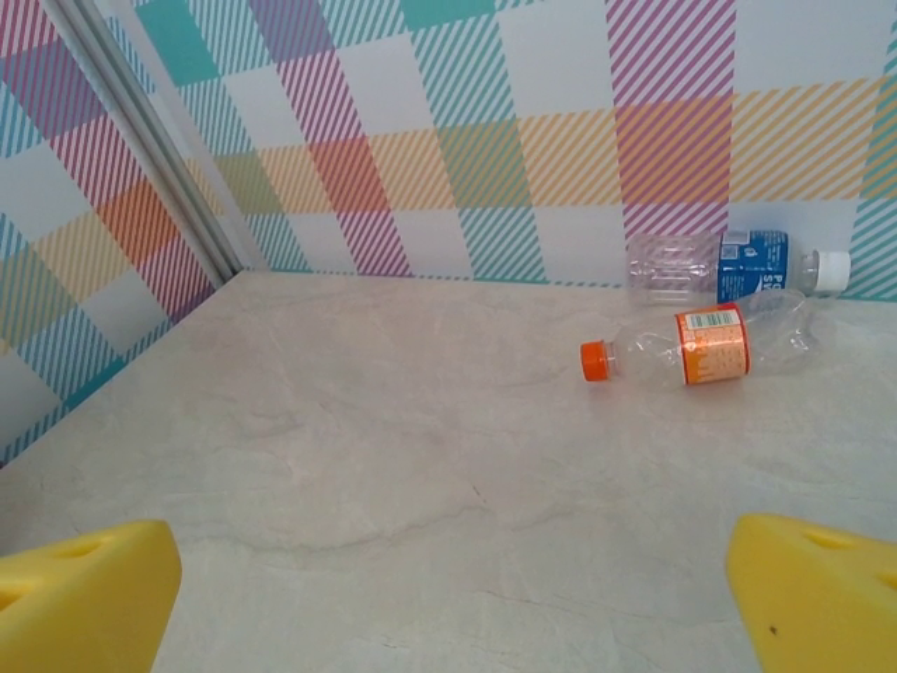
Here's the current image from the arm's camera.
From the camera's point of view, which way should the gripper move to get away from the white cap at column 833, row 279, left or right?

left

Suppose someone pokes the plastic bottle at column 767, row 332 so it slides right in the picture; does it go away from the centre or toward the centre of the frame?

away from the centre

